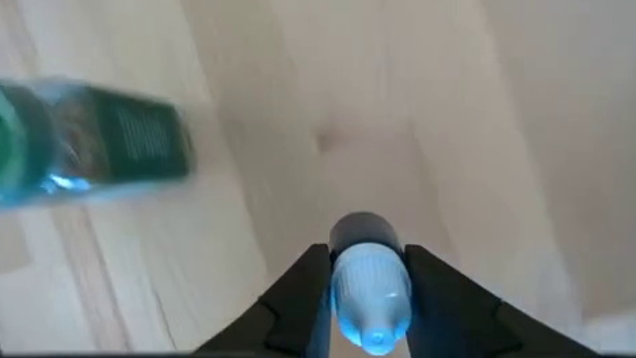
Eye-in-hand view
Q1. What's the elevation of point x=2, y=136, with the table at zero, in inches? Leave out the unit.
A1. 4.2

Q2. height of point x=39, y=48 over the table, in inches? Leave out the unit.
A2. 0.0

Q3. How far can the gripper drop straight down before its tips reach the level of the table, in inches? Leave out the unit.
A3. 4.4

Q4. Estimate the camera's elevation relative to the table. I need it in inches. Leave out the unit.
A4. 8.6

